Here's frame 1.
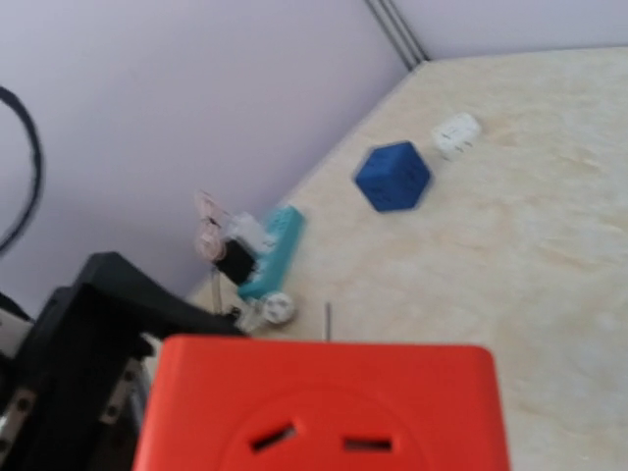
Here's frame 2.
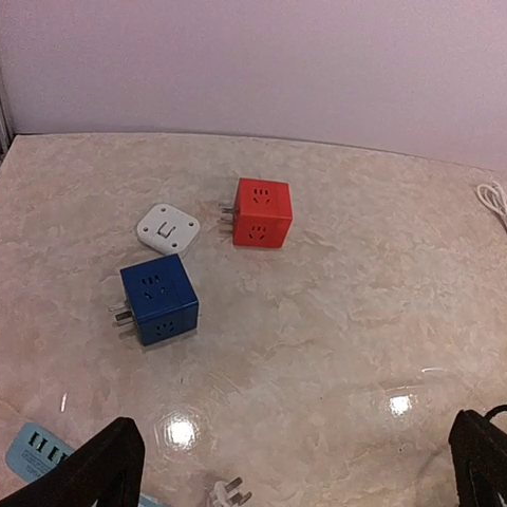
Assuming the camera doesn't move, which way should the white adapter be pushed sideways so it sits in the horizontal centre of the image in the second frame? right
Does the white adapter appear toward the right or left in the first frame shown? right
